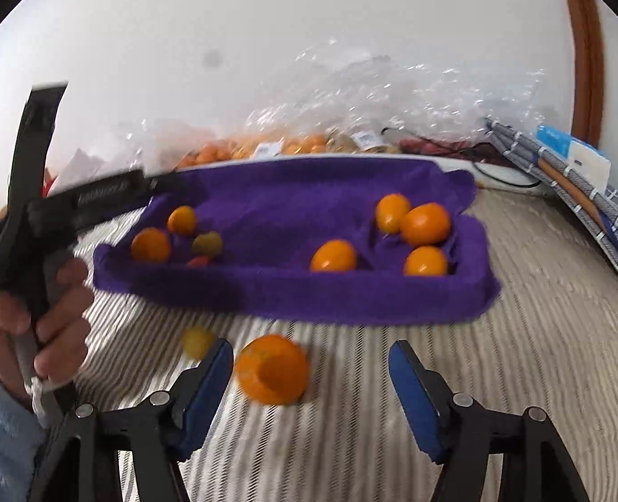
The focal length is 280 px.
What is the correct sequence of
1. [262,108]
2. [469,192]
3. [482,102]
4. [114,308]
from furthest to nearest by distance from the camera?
[262,108] > [482,102] > [469,192] > [114,308]

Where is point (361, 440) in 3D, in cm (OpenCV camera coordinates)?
(2.7, 9.7, 11.7)

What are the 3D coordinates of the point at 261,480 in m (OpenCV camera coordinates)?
(-0.025, 0.115, 0.103)

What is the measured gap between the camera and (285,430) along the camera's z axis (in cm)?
12.6

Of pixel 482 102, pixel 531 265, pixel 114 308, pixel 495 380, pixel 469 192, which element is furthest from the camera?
pixel 482 102

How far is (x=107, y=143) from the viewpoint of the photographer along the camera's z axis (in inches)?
20.92

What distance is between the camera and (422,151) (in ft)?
1.271

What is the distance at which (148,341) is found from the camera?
7.27 inches

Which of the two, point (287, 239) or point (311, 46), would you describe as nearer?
point (287, 239)

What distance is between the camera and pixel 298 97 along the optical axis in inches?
17.10

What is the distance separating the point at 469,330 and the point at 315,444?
0.405 ft

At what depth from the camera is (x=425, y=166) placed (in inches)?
11.30

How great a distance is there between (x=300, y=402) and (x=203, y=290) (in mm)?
107

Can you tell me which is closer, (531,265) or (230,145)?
(531,265)

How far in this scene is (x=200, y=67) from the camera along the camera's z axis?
421 mm

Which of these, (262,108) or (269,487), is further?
(262,108)

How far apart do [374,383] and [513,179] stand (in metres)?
0.317

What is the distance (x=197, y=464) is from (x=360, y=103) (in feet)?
1.573

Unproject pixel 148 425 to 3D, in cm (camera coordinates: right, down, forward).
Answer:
(-4.6, 4.8, 5.7)

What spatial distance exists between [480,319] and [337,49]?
0.459 meters

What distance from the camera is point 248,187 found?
35.2 centimetres

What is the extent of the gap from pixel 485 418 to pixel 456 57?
0.533 m

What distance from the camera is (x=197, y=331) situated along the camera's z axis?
16.6 centimetres
